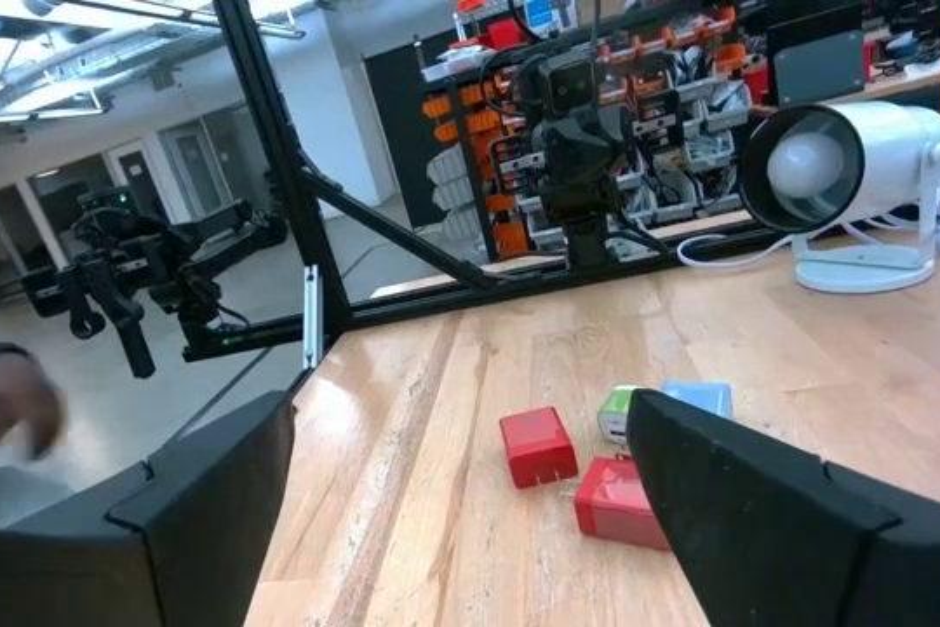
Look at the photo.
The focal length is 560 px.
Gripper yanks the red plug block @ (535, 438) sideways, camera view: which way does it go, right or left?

Left

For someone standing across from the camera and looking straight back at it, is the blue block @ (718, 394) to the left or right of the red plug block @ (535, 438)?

Left

